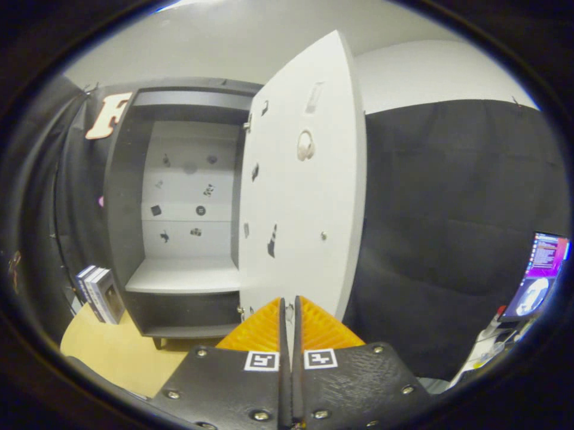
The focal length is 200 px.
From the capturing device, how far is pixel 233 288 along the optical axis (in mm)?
487

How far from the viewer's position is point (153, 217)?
60.0 centimetres

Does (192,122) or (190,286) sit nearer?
(190,286)

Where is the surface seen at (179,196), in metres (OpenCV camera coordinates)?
(-0.397, -0.083, 0.644)

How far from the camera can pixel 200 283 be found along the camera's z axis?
0.477 m

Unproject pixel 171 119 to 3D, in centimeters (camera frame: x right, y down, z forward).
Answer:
(-44.2, -42.7, 57.3)

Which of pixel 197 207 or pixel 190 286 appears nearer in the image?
pixel 190 286

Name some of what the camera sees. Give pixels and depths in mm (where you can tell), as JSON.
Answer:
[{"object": "grey cabinet", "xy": [125, 197], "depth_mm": 399}, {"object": "lit screen", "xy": [539, 271]}, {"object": "bare white shelf", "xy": [183, 276], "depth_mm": 508}, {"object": "light wooden table", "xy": [112, 352]}]

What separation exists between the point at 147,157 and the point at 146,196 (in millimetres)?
170

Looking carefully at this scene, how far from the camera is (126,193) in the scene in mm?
408

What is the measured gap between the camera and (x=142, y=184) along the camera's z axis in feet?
1.820

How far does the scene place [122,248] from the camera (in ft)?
1.212

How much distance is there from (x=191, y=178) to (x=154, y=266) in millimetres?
386

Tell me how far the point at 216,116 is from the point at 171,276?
63.9cm

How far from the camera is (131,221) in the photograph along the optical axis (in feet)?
1.518

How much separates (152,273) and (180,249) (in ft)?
0.605

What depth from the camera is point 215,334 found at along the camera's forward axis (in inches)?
18.22
